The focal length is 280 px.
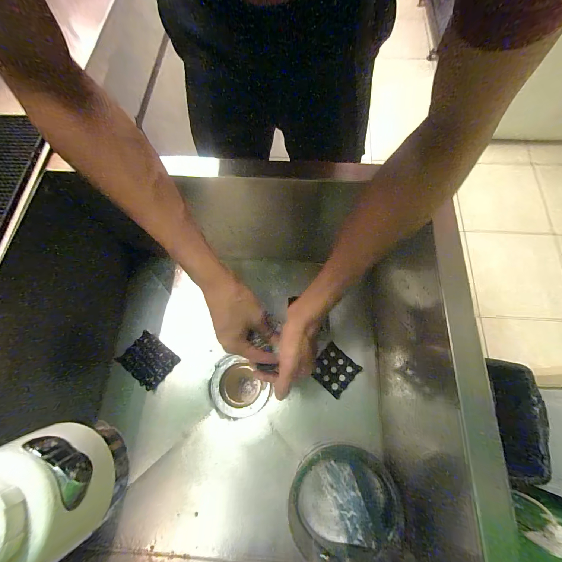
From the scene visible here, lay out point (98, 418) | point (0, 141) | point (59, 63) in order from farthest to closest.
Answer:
point (0, 141), point (98, 418), point (59, 63)

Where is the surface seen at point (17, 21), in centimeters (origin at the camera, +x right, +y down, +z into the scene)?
(-23.4, -23.1, 25.3)

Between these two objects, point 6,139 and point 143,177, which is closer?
point 143,177

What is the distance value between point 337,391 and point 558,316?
1.311 m

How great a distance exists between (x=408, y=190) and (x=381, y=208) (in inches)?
1.61

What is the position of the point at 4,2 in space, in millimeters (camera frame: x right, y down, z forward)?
(-236, -238, 244)

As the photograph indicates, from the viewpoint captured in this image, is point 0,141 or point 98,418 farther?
point 0,141

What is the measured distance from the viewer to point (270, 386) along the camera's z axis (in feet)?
1.685

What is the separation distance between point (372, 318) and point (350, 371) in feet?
0.374

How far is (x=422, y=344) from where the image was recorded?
18.98 inches

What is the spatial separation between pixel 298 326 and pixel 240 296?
95 mm

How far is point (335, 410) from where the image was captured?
0.505 metres

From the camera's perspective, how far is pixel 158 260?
579 mm

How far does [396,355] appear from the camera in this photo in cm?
50.6

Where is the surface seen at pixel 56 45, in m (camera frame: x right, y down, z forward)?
(-0.219, -0.229, 0.277)

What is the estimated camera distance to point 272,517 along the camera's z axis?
1.520ft

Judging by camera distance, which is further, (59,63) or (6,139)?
(6,139)

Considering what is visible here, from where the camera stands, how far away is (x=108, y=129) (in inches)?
12.32

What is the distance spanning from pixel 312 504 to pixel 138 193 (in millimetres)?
481

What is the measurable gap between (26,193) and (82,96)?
0.155 meters

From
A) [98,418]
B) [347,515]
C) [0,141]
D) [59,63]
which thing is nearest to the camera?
[59,63]

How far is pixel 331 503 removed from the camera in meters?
0.400

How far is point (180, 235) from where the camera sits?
1.119 ft
